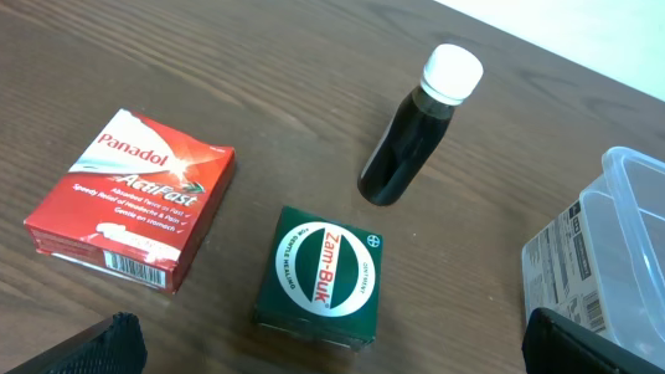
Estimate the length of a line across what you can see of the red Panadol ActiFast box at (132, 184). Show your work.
Actual size ≈ 8.8 cm
Endpoints: (102, 271), (155, 122)
Size in pixels = √((155 − 102)² + (271 − 122)²) = 158 px
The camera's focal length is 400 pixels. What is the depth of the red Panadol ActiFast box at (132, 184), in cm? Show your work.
Depth = focal length × actual size ÷ size in pixels = 400 × 8.8 ÷ 158 = 22.3 cm
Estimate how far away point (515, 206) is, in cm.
33.0
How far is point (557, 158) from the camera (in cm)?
39.2
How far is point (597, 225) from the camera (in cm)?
23.6
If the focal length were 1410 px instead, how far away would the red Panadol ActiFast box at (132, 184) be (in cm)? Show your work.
Depth = focal length × actual size ÷ size in pixels = 1410 × 8.8 ÷ 158 = 78.5 cm
